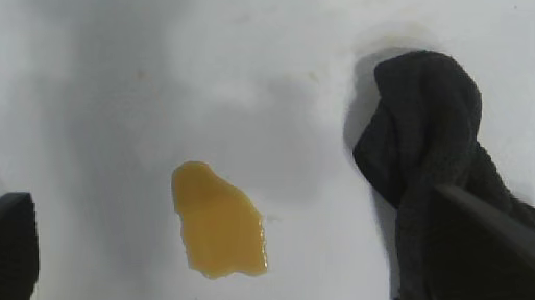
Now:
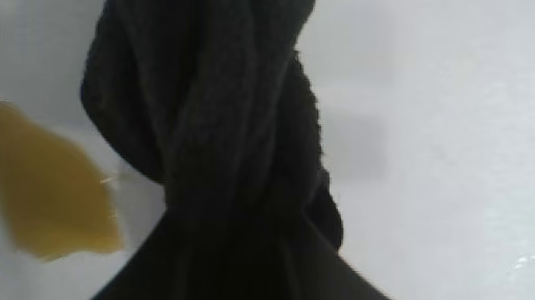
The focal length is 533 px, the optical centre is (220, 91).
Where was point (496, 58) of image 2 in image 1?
[516, 146]
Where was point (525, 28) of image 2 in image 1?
[533, 126]
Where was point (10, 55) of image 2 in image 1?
[188, 139]
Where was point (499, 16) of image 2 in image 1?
[514, 117]
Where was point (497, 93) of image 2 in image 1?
[519, 169]
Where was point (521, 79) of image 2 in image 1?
out of view
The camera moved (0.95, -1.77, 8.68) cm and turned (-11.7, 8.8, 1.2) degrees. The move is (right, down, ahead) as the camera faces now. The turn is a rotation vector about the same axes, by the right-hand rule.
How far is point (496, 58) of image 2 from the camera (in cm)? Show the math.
In image 1: (516, 146)
Lens distortion: small
With the camera's turn undone = (516, 146) rotated by (11.7, -8.8, -1.2) degrees = (417, 32)
Disparity in x = 417 − 496 = -79 px
Pixels from centre = 417 − 220 = 197 px
Depth = (focal length × move right − pixels from centre × move ahead) ÷ disparity = (533 × 0.95 − 197 × 8.68) ÷ (-79) = (506.35 − 1709.96) ÷ (-79) = -1203.61 ÷ (-79) = 15.2 cm
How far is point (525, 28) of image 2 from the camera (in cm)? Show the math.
In image 1: (533, 126)
Lens distortion: small
With the camera's turn undone = (533, 126) rotated by (11.7, -8.8, -1.2) degrees = (433, 13)
Disparity in x = 433 − 525 = -92 px
Pixels from centre = 433 − 220 = 213 px
Depth = (focal length × move right − pixels from centre × move ahead) ÷ disparity = (533 × 0.95 − 213 × 8.68) ÷ (-92) = (506.35 − 1848.84) ÷ (-92) = -1342.49 ÷ (-92) = 14.6 cm
